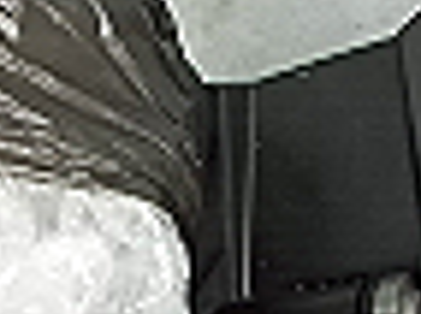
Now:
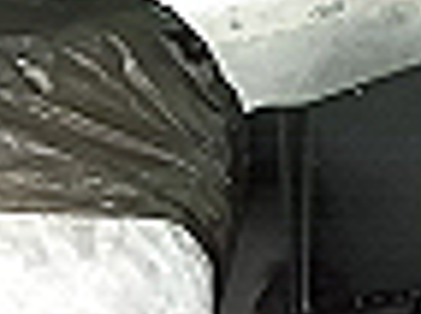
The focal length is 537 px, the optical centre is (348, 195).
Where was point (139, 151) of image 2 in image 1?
[114, 122]
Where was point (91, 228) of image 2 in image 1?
[58, 199]
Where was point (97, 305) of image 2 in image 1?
[58, 284]
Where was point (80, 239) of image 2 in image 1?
[44, 211]
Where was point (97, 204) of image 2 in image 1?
[67, 173]
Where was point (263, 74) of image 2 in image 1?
[201, 46]
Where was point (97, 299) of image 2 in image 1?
[59, 277]
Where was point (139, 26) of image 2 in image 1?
out of view
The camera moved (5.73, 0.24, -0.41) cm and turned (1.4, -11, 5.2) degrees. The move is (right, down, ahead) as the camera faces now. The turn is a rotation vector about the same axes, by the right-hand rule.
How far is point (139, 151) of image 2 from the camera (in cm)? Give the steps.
Match in image 1: (114, 122)
Lens distortion: small
With the camera's turn undone = (114, 122) rotated by (-1.4, 11, -5.2) degrees = (224, 155)
Shift in x = 224 - 139 = 85 px
Pixels from centre = 224 - 348 = -124 px
Depth = (focal length * move right - pixels from centre * move ahead) / shift = (537 * 5.73 - (-124) * (-0.41)) / 85 = (3077.01 - 50.84) / 85 = 3026.17 / 85 = 35.6 cm
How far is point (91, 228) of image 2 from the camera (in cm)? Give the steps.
Match in image 1: (58, 199)
Lens distortion: small
With the camera's turn undone = (58, 199) rotated by (-1.4, 11, -5.2) degrees = (182, 231)
Shift in x = 182 - 91 = 91 px
Pixels from centre = 182 - 348 = -166 px
Depth = (focal length * move right - pixels from centre * move ahead) / shift = (537 * 5.73 - (-166) * (-0.41)) / 91 = (3077.01 - 68.06) / 91 = 3008.95 / 91 = 33.1 cm
